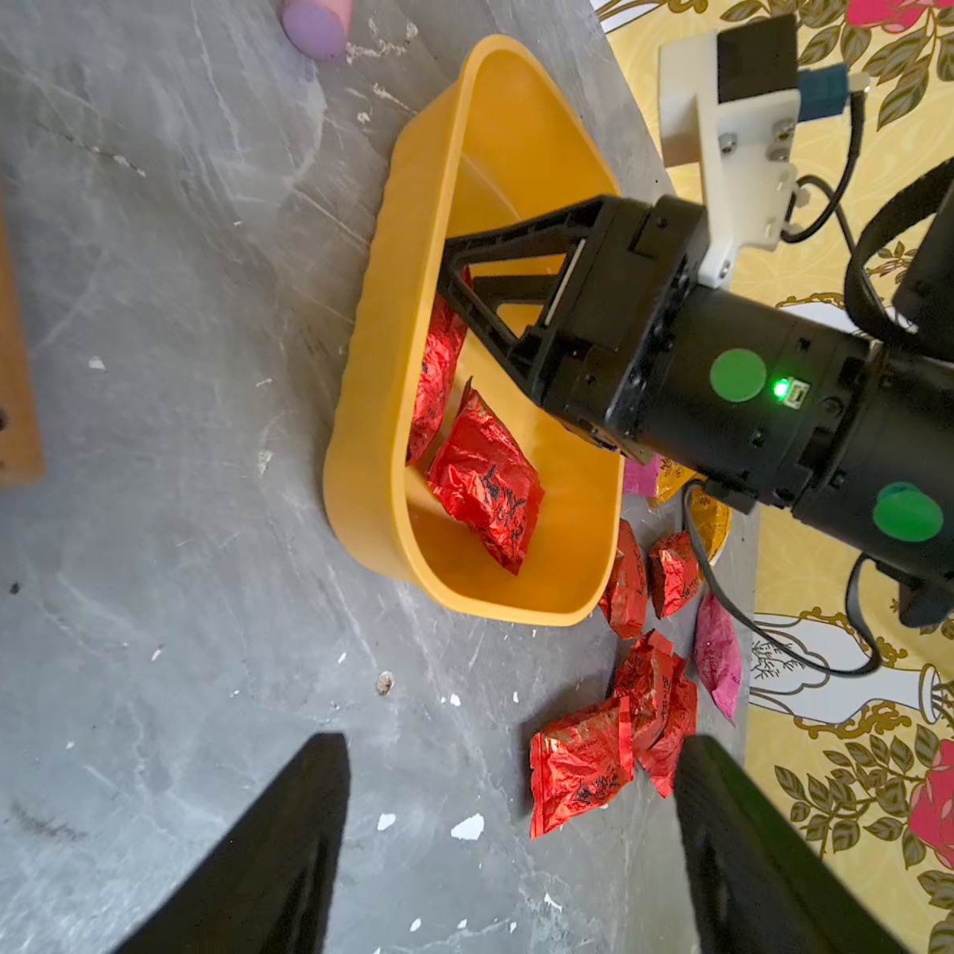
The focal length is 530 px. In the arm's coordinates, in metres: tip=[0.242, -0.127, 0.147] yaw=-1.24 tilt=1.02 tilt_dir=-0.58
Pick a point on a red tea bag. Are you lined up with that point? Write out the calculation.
Red tea bag: pixel (581, 750)
Going straight down, the gripper lands at: (175, 643)
Gap right in the picture ~ 0.229 m
Gap up in the picture ~ -0.099 m
Picture right, in the arm's axes = (cos(yaw), sin(yaw)) = (cos(-1.24), sin(-1.24)) = (0.325, -0.946)
Picture up, in the arm's axes = (-sin(yaw), cos(yaw)) = (0.946, 0.325)
Move = gap right * picture right + gap up * picture up = 0.229 * (0.325, -0.946) + (-0.099) * (0.946, 0.325) = (-0.019, -0.249) m
Goal = tip + move = (0.242, -0.127) + (-0.019, -0.249) = (0.223, -0.376) m
Length of the move = sqrt((-0.019)**2 + (-0.249)**2) = 0.250 m
Lined up (within 0.02 m)? 0.250 >= 0.02, so no
